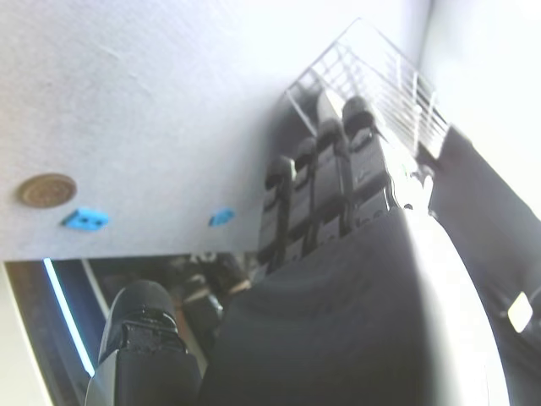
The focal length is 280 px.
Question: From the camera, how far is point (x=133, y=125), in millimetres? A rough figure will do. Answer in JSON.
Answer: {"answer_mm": 271}

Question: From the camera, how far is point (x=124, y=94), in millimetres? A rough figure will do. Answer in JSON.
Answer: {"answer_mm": 240}

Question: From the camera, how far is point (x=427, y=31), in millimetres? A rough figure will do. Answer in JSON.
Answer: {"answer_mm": 444}

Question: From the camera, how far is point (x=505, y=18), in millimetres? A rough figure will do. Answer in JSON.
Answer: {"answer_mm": 343}

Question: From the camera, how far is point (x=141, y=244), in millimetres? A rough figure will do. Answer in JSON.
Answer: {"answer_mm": 476}

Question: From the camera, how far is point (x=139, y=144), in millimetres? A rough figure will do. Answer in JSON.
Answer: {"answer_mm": 296}

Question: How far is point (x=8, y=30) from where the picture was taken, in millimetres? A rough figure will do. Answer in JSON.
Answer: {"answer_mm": 161}

